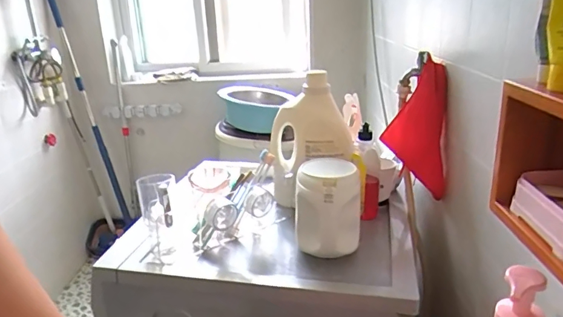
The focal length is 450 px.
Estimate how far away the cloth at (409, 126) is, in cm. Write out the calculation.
Endpoints: (428, 52), (426, 188)
Real size: about 30.0 cm
Size in the image = sqrt((428 - 426)^2 + (188 - 52)^2) = 136 px
Distance from the camera = focal length * real size / size in the image = 450 * 30.0 / 136 = 99.3 cm
